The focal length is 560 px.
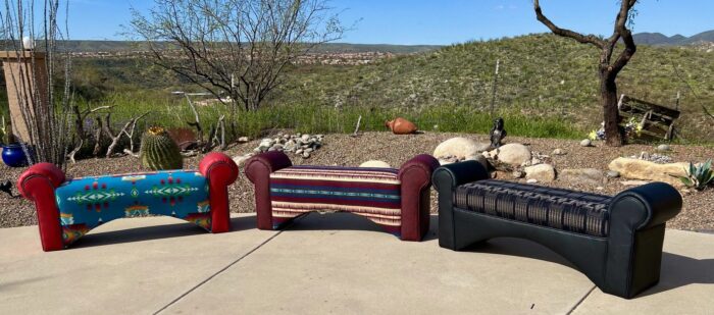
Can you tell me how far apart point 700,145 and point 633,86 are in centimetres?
1651

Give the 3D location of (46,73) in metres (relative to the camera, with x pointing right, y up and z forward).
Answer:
(-5.12, 1.38, 9.30)

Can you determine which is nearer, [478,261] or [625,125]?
[478,261]

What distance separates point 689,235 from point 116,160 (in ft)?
27.4

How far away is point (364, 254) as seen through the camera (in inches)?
192

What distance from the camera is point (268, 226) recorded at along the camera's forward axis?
567 centimetres

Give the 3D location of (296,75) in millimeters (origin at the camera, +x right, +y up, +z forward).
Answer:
(-3855, 5184, 35812)

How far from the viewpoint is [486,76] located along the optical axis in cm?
2834

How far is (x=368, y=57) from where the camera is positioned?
71875mm

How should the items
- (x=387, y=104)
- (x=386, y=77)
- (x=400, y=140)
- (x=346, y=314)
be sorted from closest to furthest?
(x=346, y=314) → (x=400, y=140) → (x=387, y=104) → (x=386, y=77)

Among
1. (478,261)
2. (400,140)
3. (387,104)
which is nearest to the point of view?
(478,261)

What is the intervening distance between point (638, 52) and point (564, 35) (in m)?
26.5

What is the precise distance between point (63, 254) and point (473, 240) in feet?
11.9

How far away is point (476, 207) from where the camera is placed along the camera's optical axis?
468cm

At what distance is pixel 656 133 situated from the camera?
438 inches

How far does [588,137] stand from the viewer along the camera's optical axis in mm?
11211

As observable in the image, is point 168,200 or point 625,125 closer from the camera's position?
point 168,200

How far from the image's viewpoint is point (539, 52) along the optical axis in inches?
1272

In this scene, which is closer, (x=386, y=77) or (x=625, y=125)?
(x=625, y=125)

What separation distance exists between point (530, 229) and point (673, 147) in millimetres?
5802

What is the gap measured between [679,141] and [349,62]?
4868 cm

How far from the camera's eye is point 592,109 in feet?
70.2

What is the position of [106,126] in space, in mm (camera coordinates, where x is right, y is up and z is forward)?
(-4456, 544, 10031)
